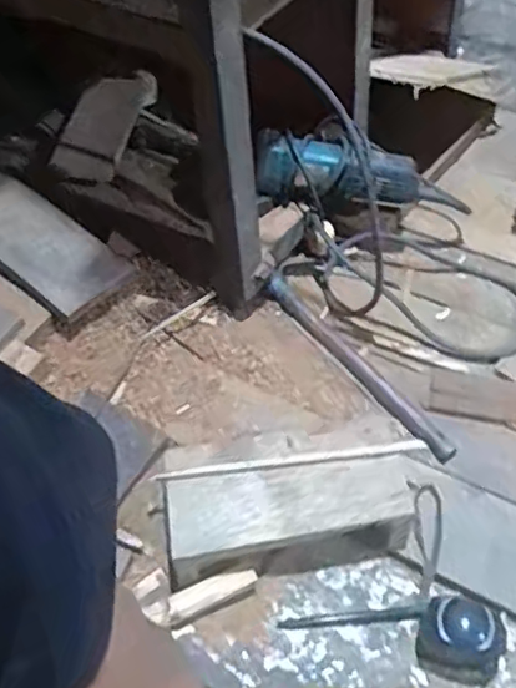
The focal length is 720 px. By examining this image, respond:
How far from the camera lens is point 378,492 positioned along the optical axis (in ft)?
2.275

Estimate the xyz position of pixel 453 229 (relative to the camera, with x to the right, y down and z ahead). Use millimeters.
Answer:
(271, -160, 982)

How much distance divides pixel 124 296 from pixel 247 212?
191 mm

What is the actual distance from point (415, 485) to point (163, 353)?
0.314m

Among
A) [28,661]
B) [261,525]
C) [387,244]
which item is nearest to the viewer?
[28,661]

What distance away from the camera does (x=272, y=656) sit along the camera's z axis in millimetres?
693

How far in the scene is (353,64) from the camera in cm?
84.5

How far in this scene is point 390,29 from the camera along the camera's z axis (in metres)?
1.242

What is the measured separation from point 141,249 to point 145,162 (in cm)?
15.2

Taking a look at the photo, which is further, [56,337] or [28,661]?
[56,337]

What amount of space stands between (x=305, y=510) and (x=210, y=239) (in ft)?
1.237

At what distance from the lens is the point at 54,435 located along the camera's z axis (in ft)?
0.911

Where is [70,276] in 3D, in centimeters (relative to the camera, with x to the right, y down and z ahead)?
(-22.2, -8.3, 85.3)

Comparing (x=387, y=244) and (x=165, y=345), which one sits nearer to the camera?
(x=165, y=345)

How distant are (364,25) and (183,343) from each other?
44.0 cm

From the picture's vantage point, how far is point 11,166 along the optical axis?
3.233 ft

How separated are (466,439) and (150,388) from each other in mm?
352

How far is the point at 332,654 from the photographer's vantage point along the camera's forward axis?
2.266ft

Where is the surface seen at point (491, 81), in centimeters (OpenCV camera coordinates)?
(37.5, -41.9, 109.1)

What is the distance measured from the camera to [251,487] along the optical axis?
27.60 inches

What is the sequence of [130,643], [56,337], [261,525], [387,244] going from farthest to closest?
[387,244], [56,337], [261,525], [130,643]

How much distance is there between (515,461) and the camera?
78.8 cm

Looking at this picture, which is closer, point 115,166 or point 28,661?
point 28,661
